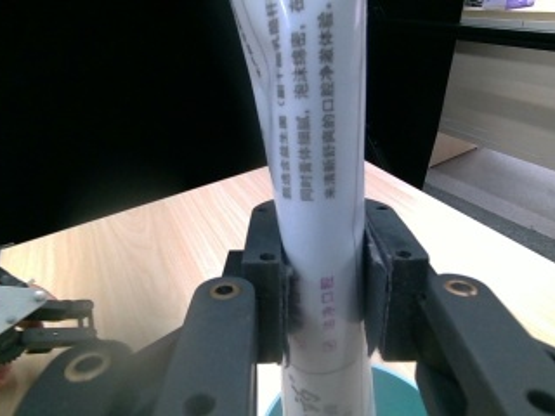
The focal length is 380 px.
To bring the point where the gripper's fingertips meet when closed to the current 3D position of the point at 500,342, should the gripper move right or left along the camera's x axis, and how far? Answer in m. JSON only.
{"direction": "right", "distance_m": 0.022}

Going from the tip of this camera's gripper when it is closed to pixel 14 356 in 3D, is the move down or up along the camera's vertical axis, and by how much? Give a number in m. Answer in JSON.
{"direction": "down", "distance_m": 0.095}

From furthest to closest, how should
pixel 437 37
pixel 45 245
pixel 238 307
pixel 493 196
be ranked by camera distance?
pixel 493 196 → pixel 437 37 → pixel 45 245 → pixel 238 307

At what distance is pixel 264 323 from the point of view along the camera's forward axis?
0.078 meters

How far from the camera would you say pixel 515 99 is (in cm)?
138.6

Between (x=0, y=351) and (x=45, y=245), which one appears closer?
(x=0, y=351)

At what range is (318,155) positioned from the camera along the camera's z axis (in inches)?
2.75

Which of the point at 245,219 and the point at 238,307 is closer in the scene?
the point at 238,307

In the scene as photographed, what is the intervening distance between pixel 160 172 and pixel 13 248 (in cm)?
38.2

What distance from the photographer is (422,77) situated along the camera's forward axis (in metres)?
1.210

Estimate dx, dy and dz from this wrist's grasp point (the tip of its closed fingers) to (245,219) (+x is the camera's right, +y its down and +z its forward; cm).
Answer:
(-5.3, 0.6, 38.3)

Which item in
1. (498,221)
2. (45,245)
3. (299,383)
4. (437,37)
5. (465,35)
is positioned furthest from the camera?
(498,221)

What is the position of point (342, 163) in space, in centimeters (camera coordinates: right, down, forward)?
(1.2, -0.8, 7.1)

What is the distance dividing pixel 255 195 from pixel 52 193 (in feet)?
1.567

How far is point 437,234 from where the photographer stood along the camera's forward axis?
429 millimetres

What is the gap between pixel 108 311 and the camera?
0.379m

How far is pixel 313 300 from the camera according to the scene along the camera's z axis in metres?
0.084

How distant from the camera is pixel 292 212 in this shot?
3.01 inches

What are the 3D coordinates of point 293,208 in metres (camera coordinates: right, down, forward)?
(0.003, 0.000, 0.076)

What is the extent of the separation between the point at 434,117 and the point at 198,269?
115.9 cm

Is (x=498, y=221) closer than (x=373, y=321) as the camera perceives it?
No

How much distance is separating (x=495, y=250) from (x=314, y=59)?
410 mm

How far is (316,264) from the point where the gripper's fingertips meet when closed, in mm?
33

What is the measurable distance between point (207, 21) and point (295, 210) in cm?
78.1

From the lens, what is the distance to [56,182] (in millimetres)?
761

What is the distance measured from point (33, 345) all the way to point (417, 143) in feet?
4.312

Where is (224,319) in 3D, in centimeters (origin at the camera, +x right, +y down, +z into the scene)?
(-0.9, 1.9, 6.3)
